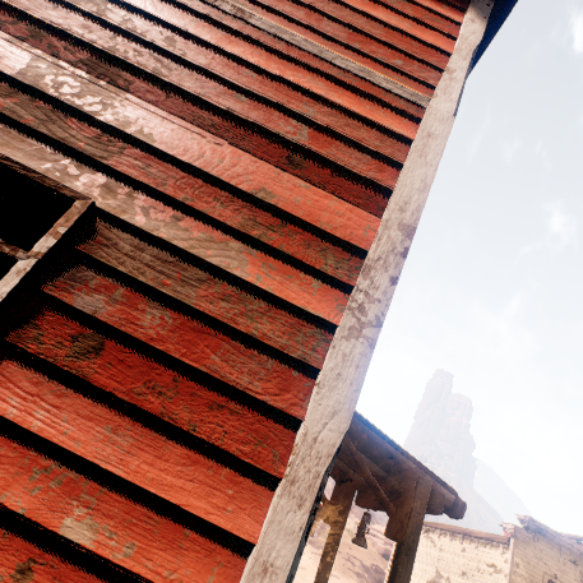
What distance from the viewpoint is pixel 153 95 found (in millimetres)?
2119

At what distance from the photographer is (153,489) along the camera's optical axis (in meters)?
1.33

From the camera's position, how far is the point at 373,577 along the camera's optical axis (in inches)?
1582

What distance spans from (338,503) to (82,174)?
235 inches

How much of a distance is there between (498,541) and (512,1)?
26642 mm

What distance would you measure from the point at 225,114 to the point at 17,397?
64.2 inches

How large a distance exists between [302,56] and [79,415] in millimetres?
2305

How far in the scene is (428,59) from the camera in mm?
2761

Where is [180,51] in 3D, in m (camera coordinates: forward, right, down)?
(2.28, -0.63, -1.34)

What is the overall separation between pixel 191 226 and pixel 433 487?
414 centimetres

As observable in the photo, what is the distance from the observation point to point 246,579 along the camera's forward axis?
127 centimetres

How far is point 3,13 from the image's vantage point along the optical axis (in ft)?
7.04

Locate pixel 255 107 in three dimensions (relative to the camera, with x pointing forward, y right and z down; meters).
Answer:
(2.23, -0.20, -1.00)

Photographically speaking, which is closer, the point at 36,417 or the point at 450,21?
the point at 36,417

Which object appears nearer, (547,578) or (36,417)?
(36,417)

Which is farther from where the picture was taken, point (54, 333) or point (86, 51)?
point (86, 51)

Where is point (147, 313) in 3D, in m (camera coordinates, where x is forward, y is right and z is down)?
(1.60, -0.57, 0.09)

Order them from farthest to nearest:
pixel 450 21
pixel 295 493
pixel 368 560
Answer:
1. pixel 368 560
2. pixel 450 21
3. pixel 295 493

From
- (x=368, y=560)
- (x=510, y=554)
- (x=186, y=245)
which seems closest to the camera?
(x=186, y=245)

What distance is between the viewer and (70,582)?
46.9 inches

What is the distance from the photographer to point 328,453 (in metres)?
1.50

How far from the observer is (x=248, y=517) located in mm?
1361

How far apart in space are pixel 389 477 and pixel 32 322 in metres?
5.03
